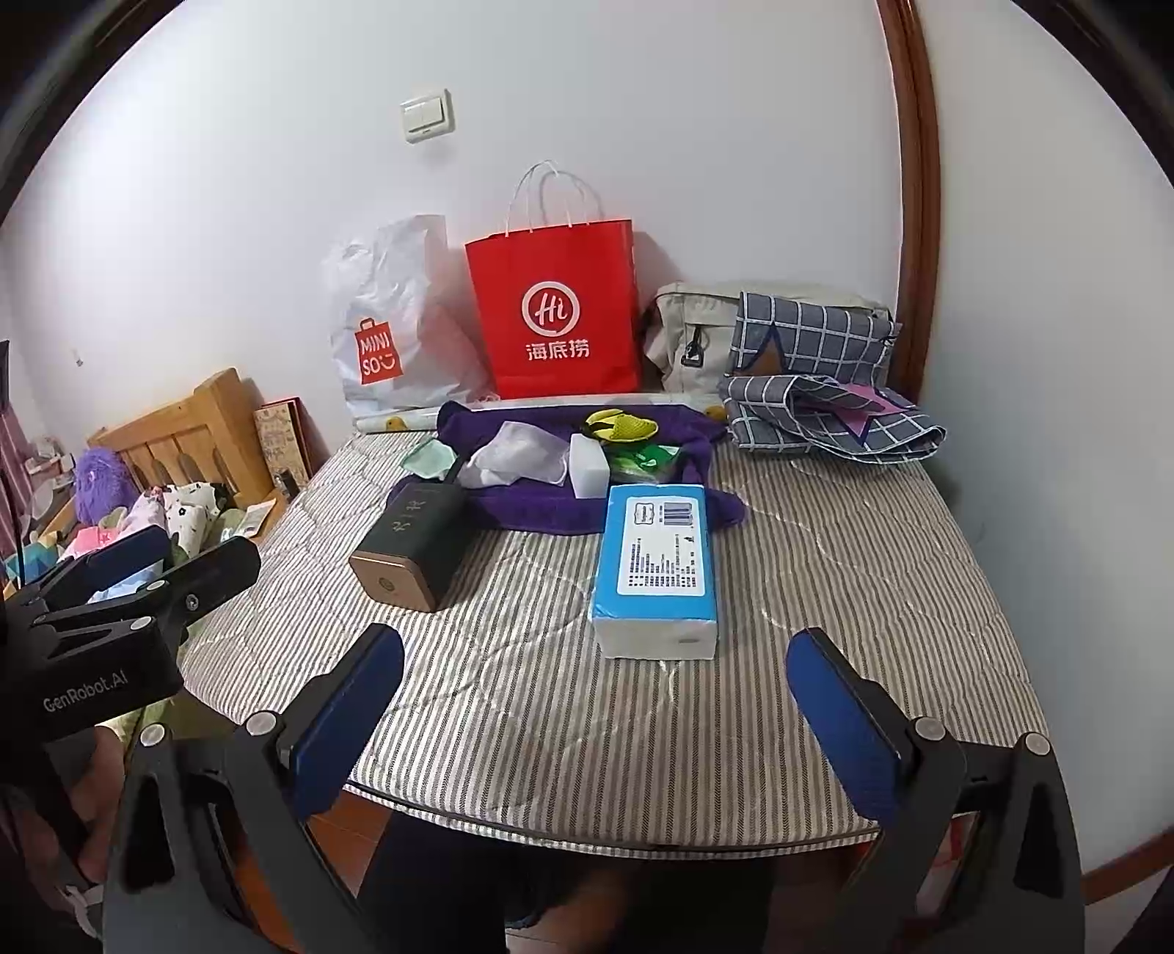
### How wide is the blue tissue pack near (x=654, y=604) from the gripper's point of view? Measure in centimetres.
around 8.9 cm

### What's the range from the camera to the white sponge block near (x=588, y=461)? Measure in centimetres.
around 47.4 cm

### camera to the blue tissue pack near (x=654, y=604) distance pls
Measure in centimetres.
around 31.4 cm

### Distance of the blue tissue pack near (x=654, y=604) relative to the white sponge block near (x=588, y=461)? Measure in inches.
around 8.0 in

